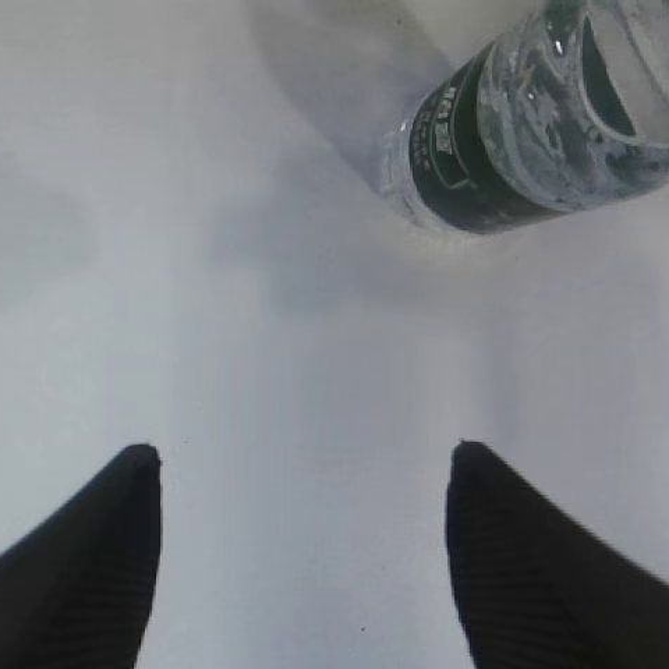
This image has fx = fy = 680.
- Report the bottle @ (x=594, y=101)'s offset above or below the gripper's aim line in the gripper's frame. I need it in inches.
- 2.4 in up.
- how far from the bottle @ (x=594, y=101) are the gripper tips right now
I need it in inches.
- About 4.5 in.
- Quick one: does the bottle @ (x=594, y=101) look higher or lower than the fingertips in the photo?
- Higher.
